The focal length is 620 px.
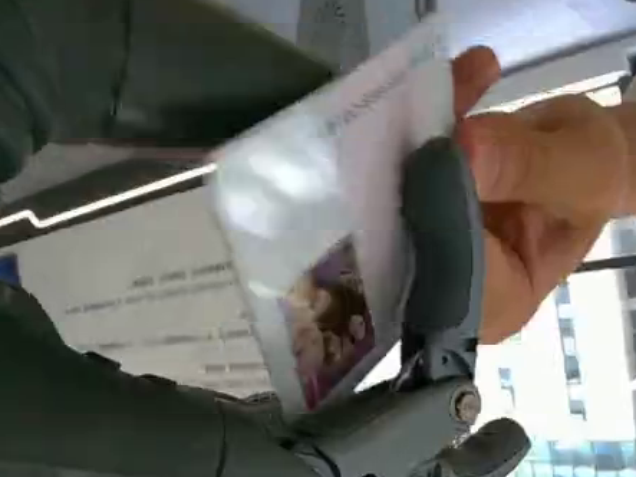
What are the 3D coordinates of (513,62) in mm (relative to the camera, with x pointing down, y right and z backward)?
(-962, 1067, -3325)

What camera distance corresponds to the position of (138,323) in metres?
4.20

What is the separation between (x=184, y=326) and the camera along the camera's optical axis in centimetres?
395.9

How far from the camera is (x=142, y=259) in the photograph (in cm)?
416.8

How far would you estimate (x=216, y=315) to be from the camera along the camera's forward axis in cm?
380.2

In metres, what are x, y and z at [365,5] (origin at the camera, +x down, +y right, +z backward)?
(-0.480, 0.103, -1.314)

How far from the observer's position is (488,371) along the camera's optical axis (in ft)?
12.39

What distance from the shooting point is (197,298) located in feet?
12.78

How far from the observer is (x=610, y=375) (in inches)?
129.67

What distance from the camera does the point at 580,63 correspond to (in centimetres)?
318.1

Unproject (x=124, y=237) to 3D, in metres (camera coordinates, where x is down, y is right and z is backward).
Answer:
(0.004, -1.221, -4.272)

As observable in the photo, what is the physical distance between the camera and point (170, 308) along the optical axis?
4025mm
